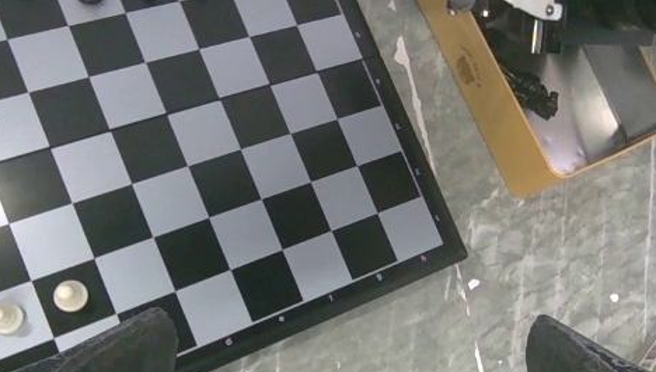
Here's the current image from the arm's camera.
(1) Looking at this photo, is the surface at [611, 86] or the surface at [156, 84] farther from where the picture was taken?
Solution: the surface at [611, 86]
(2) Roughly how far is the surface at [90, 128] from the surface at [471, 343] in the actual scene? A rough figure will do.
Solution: 10 inches
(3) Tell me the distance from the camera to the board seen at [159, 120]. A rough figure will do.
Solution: 14 inches
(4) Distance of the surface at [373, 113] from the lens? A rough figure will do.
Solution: 15 inches
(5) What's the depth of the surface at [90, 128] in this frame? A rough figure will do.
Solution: 14 inches
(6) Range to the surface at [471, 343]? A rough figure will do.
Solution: 15 inches
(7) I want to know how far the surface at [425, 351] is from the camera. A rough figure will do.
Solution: 15 inches
